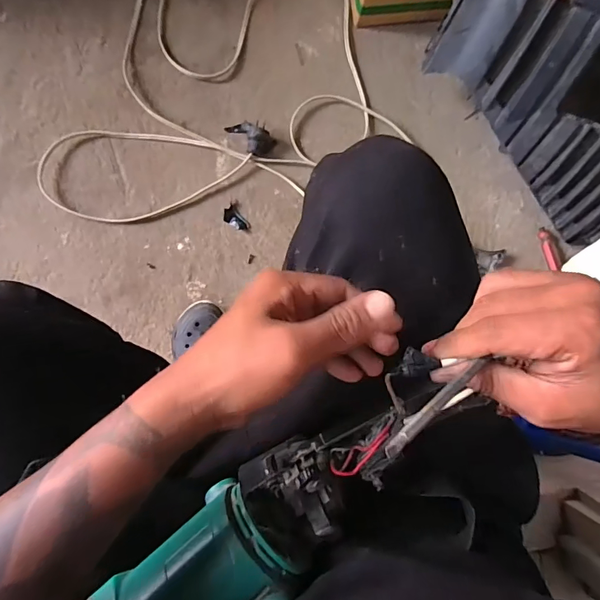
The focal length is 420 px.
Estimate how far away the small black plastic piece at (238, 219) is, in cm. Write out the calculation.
Edges: (230, 203), (248, 231)
Actual span ≈ 5.6 cm
Span in pixels = √((248 - 230)² + (231 - 203)²) = 33 px
Distance from the camera = focal length × actual span / span in pixels = 420 × 5.6 / 33 = 71.3 cm
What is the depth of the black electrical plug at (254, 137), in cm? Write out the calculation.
Edges: (232, 125), (265, 157)
Actual span ≈ 7.7 cm
Span in pixels = √((265 - 232)² + (157 - 125)²) = 46 px
Distance from the camera = focal length × actual span / span in pixels = 420 × 7.7 / 46 = 70.3 cm
